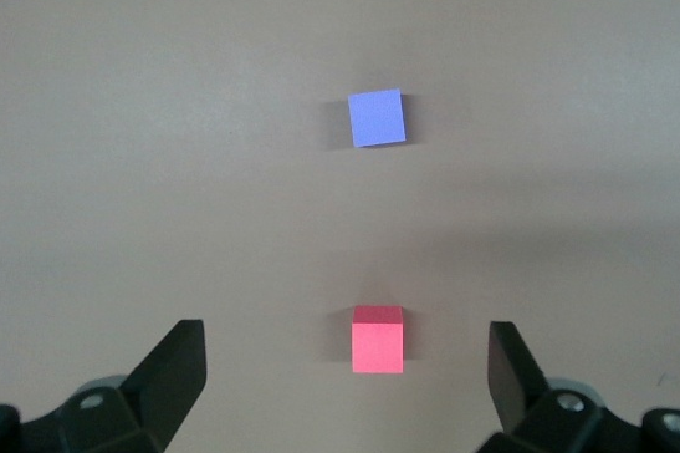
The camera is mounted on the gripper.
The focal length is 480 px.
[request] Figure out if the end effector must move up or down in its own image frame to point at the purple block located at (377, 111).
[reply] Move the hand up.
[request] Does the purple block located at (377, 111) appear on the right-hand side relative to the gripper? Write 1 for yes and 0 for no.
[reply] 1
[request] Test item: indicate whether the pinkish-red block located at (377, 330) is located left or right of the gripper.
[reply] Right for the pinkish-red block located at (377, 330).
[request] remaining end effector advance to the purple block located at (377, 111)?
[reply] 398 millimetres along the approach axis.
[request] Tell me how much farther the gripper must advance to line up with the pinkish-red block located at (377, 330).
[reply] 399 millimetres more.
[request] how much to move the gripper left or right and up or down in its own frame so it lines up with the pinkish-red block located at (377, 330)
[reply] Move 10 millimetres right and 169 millimetres down.
